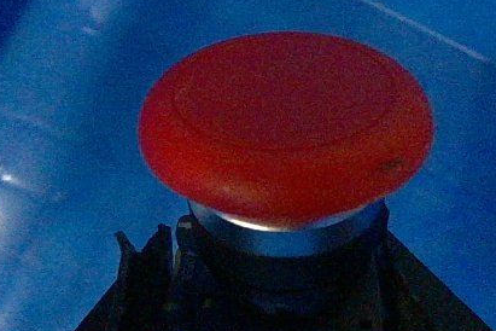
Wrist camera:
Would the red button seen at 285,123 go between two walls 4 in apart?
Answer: yep
